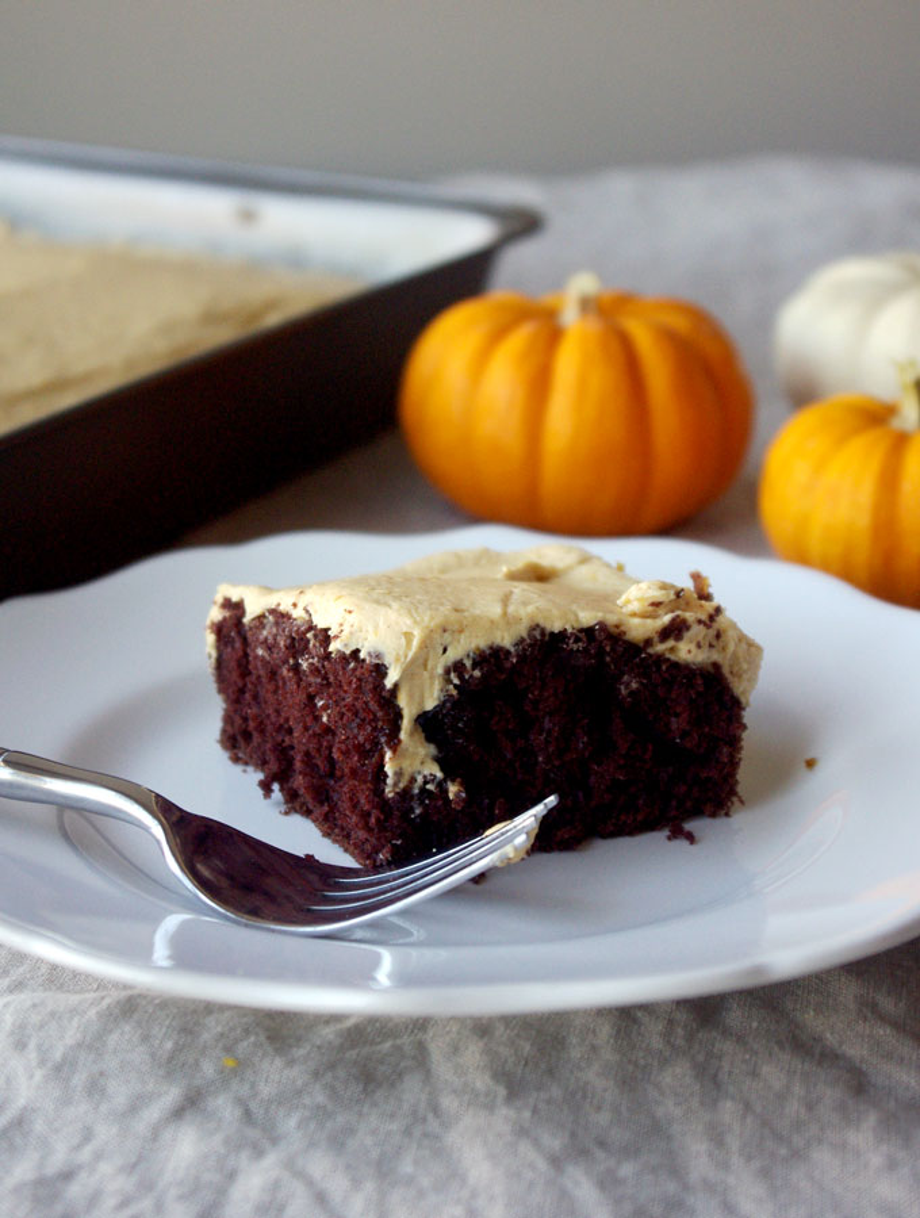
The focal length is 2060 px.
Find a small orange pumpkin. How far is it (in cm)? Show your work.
Location: (575, 410)
Edge pixels: (399, 399), (748, 418)
Apparent size = sqrt((748 - 399)^2 + (418 - 399)^2) = 350 px
Actual size: about 7.8 cm
Depth = focal length * actual size / apparent size = 2060 * 7.8 / 350 = 45.9 cm
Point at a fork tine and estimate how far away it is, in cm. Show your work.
Location: (439, 866)
Edge pixels: (336, 910), (555, 801)
Apparent size = sqrt((555 - 336)^2 + (910 - 801)^2) = 245 px
Actual size: about 3.6 cm
Depth = focal length * actual size / apparent size = 2060 * 3.6 / 245 = 30.3 cm
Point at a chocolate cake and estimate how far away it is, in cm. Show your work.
Location: (483, 698)
Edge pixels: (219, 690), (747, 698)
Apparent size = sqrt((747 - 219)^2 + (698 - 690)^2) = 528 px
Actual size: about 8.7 cm
Depth = focal length * actual size / apparent size = 2060 * 8.7 / 528 = 33.9 cm
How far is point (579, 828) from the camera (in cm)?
33.7
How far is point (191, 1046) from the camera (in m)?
0.298
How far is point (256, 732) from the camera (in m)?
0.355
